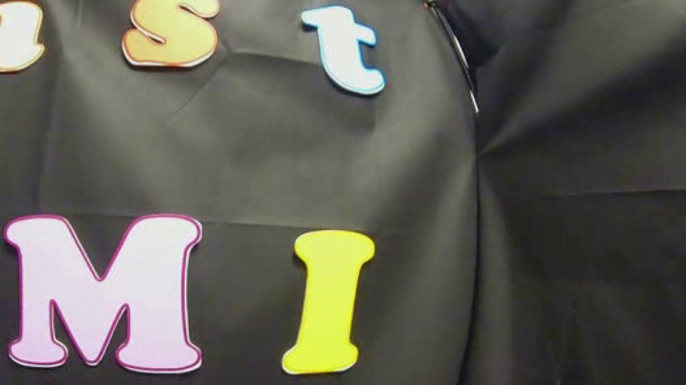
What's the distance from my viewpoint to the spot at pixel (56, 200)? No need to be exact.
about 62 centimetres
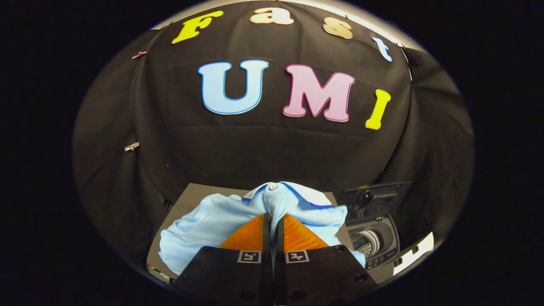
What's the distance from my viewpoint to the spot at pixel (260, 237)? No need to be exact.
about 9 centimetres
